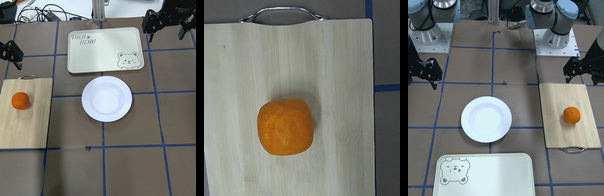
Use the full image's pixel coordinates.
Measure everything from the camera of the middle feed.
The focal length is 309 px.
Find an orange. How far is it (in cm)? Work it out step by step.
Location: (285, 127)
Opposite edges: (257, 127), (314, 127)
Size in pixels = 314 - 257 = 57 px
Physical size ≈ 7.0 cm
Distance = focal length × physical size / size in pixels = 309 × 7.0 / 57 = 37.9 cm
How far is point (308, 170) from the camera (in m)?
0.45
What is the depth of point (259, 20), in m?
0.42
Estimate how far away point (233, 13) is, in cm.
41.6
